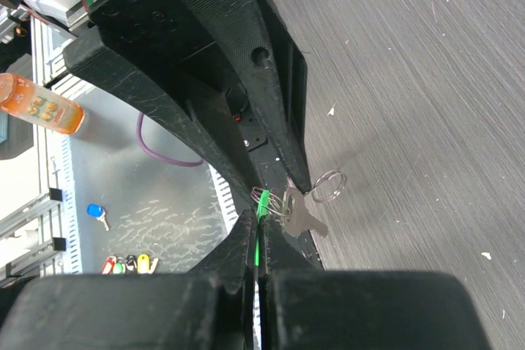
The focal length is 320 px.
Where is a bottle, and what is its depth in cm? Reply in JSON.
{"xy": [19, 98], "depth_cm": 61.3}
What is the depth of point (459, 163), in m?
0.406
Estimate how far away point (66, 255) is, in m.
0.654
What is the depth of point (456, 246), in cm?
38.6
